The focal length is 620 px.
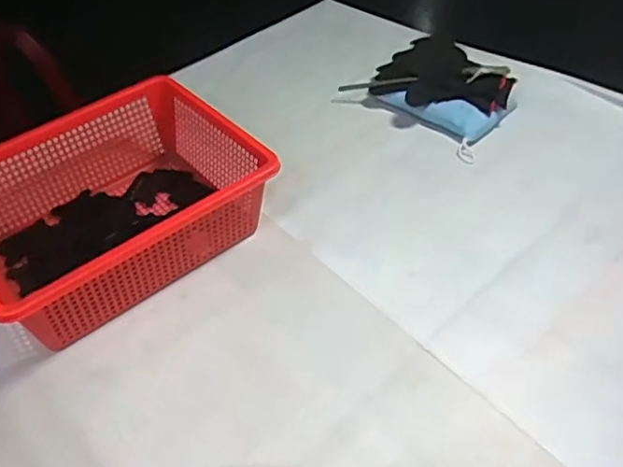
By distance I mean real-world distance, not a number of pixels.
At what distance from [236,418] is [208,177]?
32.6 centimetres

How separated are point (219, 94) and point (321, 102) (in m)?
0.153

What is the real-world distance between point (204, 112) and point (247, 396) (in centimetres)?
33.2

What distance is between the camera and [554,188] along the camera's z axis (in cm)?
74.5

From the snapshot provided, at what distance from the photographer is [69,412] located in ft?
1.757

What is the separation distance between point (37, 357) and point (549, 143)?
0.653m

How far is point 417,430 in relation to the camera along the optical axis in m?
0.518

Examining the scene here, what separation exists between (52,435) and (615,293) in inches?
21.77

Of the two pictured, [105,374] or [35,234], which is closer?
[105,374]

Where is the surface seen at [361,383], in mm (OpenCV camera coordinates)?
(44, 131, 546)

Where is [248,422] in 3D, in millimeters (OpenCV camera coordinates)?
(-52, 157, 515)

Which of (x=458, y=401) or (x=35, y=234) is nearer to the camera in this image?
(x=458, y=401)

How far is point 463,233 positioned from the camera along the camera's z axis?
691 mm

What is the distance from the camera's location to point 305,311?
0.600 meters

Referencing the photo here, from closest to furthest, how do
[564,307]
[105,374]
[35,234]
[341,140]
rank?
[105,374]
[564,307]
[35,234]
[341,140]

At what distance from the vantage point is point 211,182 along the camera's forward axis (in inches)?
29.27

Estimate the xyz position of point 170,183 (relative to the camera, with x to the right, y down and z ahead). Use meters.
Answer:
(-0.175, -0.062, 0.760)

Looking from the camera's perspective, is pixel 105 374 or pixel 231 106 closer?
pixel 105 374

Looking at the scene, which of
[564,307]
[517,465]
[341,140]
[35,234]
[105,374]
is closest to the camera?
[517,465]

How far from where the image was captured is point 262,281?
0.629m

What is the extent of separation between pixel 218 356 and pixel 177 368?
0.123ft

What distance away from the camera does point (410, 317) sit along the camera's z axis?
1.964 ft

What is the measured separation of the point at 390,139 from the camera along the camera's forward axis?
0.815 meters
